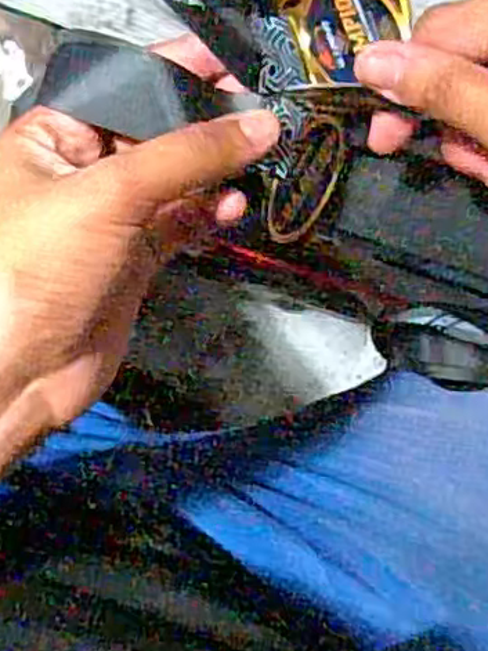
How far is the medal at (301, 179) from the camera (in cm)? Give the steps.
Endpoints: (327, 115), (279, 243)
Real span ≈ 5.0 cm
Span in pixels = sqrt((327 - 279)^2 + (243 - 115)^2) = 137 px
Focal length ≈ 820 px
Depth = focal length * real span / span in pixels = 820 * 5.0 / 137 = 29.9 cm
